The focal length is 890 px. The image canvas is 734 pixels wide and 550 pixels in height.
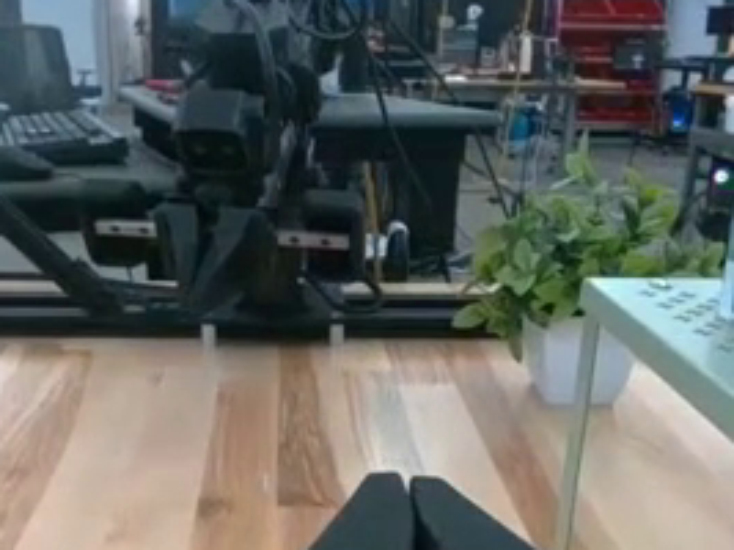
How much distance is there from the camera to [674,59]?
453.4 centimetres

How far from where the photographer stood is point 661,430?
1.987ft

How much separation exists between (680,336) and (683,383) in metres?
0.023

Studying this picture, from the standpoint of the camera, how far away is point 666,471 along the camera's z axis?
1.787 ft

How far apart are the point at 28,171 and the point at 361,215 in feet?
2.135

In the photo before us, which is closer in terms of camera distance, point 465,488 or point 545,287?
point 465,488

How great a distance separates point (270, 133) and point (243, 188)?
39 millimetres

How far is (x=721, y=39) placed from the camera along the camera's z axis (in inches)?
176.26

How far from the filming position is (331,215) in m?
0.578

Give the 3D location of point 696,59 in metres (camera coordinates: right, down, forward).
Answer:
(1.567, -1.017, 4.466)

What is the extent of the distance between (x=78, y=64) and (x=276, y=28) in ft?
12.645

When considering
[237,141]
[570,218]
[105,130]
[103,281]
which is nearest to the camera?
[237,141]

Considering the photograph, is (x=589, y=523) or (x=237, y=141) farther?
(x=237, y=141)

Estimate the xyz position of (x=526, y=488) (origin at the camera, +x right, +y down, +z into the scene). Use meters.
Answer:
(0.092, 0.124, 0.518)

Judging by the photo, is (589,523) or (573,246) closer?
(589,523)

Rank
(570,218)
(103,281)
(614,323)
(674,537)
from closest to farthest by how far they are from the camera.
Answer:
(614,323), (674,537), (570,218), (103,281)

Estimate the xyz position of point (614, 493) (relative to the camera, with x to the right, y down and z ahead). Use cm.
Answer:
(14.2, 12.6, 51.4)

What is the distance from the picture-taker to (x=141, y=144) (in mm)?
1297

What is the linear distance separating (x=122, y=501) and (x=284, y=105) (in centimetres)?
27.4

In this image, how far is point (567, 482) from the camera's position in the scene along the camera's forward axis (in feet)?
1.299

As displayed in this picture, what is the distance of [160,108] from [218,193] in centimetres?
71.5

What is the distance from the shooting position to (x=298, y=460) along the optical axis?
0.542m

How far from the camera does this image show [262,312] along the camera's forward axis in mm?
763
